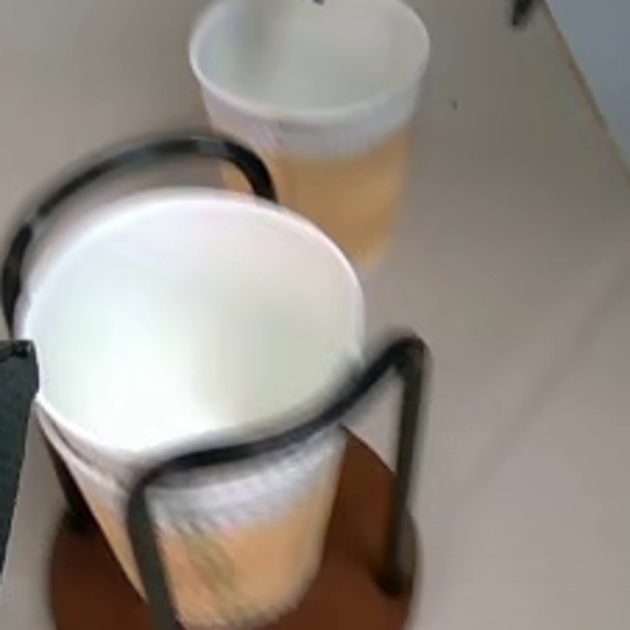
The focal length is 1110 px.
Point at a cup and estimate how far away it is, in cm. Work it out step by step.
Position in the image: (313, 82)
Edges: (203, 94), (409, 131)
Span in the image = √((409 − 203)² + (131 − 94)²) = 209 px
True span ≈ 6.1 cm
Depth = focal length × true span ÷ span in the image = 1110 × 6.1 ÷ 209 = 32.4 cm
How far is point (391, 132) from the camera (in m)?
0.32
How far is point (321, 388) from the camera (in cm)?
23.3
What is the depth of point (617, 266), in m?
0.38
